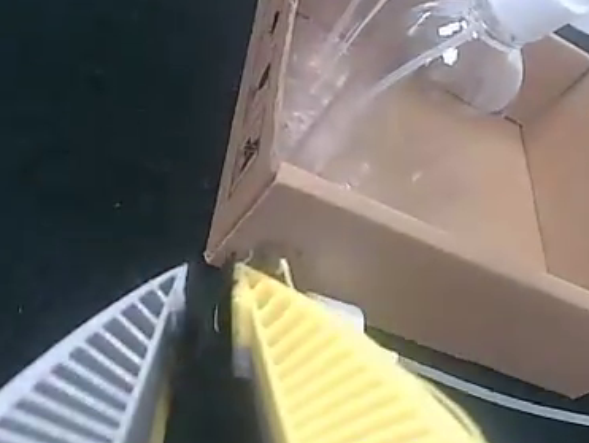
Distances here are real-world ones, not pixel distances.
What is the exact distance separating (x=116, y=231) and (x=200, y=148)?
4.9 centimetres

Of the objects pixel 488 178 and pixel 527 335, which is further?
pixel 488 178

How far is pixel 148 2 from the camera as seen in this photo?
0.282 metres

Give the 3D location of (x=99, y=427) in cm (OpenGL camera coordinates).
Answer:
(-2.5, -2.6, -9.4)

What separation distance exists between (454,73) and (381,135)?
10.6 cm

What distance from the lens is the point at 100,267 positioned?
216 millimetres

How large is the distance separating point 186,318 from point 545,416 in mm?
192

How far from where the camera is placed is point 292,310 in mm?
127

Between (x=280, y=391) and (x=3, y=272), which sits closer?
(x=280, y=391)

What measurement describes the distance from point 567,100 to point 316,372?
0.291 m

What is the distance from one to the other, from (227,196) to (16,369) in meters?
0.084

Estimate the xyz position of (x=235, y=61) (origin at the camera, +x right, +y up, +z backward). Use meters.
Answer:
(-0.024, 0.066, -0.290)

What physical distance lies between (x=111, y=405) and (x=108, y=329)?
1.8cm

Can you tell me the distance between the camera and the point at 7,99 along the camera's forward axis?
22.8cm

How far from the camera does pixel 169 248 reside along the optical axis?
0.231 meters

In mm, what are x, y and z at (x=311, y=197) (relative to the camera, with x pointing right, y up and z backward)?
(5, 7, -206)

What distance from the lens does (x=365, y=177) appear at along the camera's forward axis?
11.45 inches

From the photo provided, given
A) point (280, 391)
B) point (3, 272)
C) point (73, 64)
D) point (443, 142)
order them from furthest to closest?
1. point (443, 142)
2. point (73, 64)
3. point (3, 272)
4. point (280, 391)

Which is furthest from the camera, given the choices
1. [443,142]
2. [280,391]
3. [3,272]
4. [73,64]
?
[443,142]

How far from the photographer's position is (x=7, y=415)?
0.093 metres

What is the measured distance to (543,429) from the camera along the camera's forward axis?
0.893 feet

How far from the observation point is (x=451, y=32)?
20.5 cm

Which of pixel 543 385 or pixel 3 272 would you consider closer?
pixel 3 272
